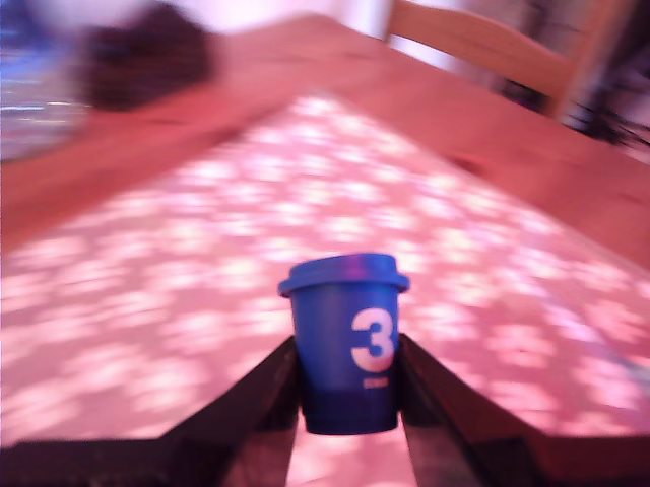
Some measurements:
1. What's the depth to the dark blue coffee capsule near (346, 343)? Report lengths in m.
0.108 meters.
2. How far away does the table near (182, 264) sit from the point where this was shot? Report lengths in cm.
33.0 centimeters.
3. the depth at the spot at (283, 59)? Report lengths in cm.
58.5 centimeters.
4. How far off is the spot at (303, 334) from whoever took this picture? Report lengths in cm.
11.4 centimeters.
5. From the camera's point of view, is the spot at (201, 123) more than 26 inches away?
No.
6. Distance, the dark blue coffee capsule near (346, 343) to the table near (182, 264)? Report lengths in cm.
24.7 centimeters.
